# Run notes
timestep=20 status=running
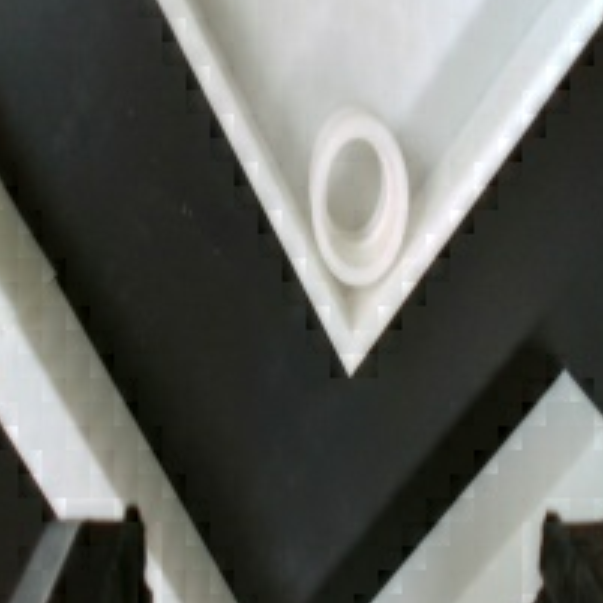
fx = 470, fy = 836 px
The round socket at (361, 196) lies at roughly nineteen centimetres from the camera.
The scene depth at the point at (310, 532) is twenty-one centimetres.
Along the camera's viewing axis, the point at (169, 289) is nineteen centimetres out.
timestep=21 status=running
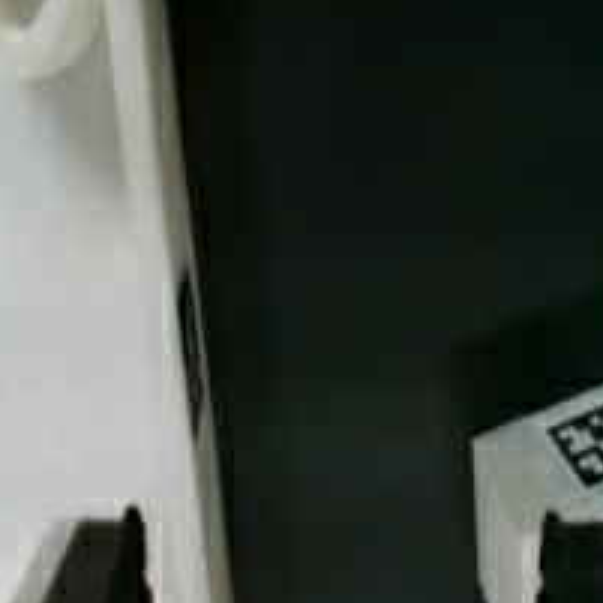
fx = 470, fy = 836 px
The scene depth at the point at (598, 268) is fourteen centimetres.
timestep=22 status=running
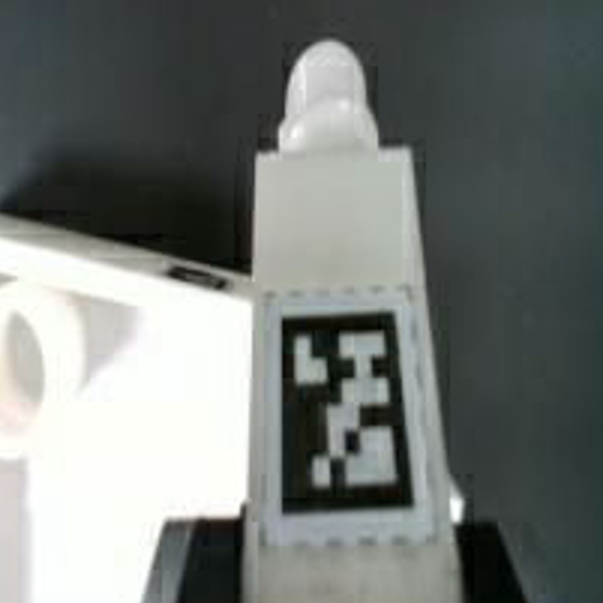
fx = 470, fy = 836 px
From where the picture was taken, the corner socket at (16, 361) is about eighteen centimetres away.
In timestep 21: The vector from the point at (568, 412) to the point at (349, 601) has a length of eight centimetres.
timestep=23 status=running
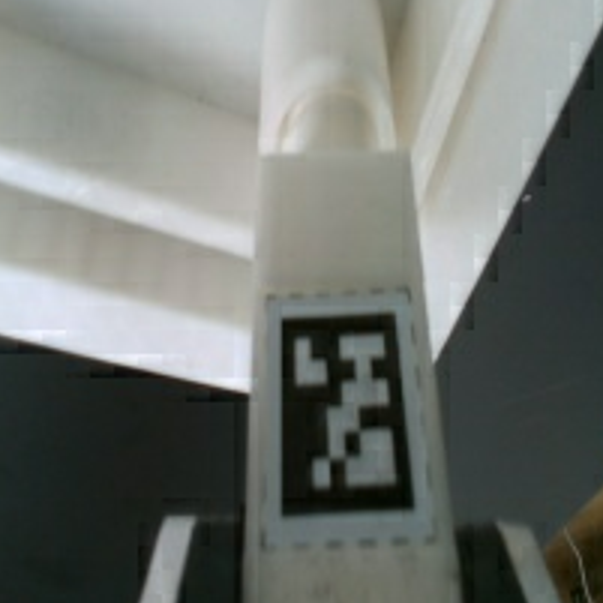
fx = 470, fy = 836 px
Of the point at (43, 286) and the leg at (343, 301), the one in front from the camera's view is the leg at (343, 301).
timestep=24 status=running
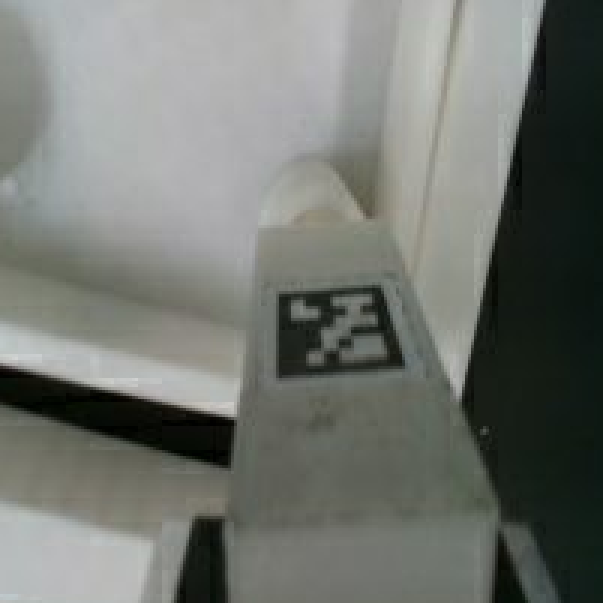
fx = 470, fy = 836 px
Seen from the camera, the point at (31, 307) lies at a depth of fourteen centimetres.
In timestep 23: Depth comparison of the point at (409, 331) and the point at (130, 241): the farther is the point at (130, 241).
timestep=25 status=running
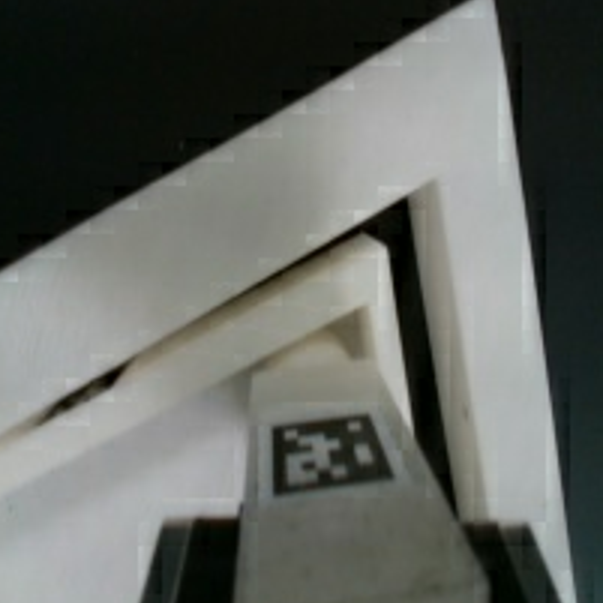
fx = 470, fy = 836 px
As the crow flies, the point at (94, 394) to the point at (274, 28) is seven centimetres.
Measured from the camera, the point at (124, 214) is eleven centimetres away.
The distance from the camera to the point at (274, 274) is twelve centimetres.
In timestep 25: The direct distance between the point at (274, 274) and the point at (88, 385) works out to five centimetres.
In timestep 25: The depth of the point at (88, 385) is eleven centimetres.
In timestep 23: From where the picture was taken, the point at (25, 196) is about fourteen centimetres away.
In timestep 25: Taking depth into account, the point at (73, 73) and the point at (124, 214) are four centimetres apart.
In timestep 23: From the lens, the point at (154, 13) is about thirteen centimetres away.
